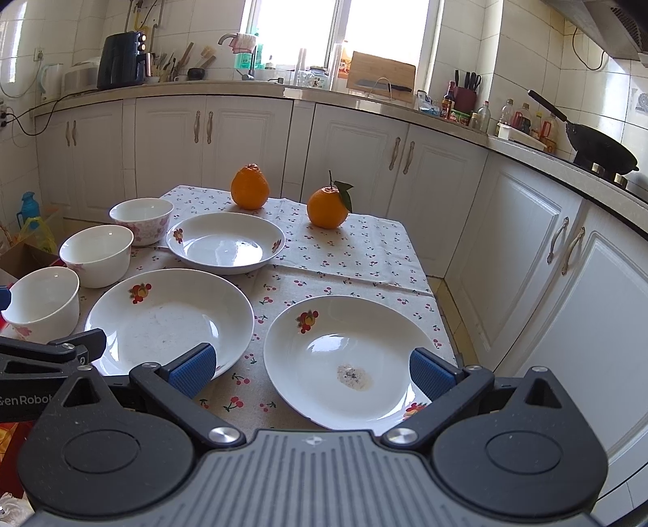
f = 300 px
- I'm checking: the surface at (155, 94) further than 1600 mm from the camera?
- No
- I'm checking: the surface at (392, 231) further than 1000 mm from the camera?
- No
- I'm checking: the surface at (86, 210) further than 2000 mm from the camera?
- No
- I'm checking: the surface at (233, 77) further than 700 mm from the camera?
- Yes
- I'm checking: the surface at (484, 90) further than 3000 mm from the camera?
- No
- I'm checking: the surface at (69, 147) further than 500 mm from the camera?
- Yes
